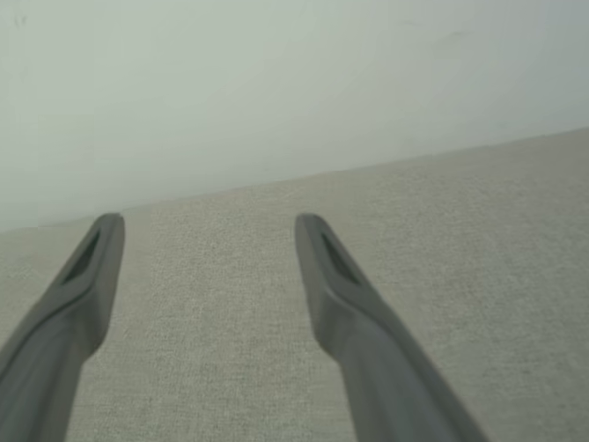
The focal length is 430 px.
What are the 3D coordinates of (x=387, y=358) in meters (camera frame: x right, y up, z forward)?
(0.015, -0.022, 0.074)

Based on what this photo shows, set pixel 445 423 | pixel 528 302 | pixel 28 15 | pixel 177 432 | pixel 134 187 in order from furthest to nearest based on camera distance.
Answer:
pixel 134 187 → pixel 28 15 → pixel 528 302 → pixel 177 432 → pixel 445 423

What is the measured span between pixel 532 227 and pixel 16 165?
0.711 metres

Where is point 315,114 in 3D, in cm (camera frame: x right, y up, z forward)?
(2.8, 14.8, 60.4)

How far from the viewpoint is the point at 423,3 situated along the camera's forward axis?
530 millimetres

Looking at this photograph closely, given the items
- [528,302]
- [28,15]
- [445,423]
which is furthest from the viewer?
[28,15]

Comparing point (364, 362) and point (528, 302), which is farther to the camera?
point (528, 302)

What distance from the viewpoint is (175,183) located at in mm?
667

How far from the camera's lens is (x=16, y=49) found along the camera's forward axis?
0.543 meters

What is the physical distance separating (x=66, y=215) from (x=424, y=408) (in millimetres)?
766

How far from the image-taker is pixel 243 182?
66.7 centimetres

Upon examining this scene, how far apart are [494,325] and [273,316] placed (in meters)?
0.134

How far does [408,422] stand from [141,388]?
25.5cm

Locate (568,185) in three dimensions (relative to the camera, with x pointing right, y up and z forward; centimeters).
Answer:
(21.4, 2.9, 38.2)

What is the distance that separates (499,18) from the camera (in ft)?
1.777

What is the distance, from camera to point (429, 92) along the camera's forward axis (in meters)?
0.590

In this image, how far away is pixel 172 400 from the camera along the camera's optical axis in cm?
26.6

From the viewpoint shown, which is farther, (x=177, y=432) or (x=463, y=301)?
(x=463, y=301)

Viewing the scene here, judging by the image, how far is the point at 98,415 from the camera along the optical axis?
26.5 cm

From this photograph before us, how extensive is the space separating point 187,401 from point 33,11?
21.85 inches

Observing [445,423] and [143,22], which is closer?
[445,423]

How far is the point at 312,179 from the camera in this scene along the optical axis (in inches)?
18.83

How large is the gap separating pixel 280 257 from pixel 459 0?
1.276 feet
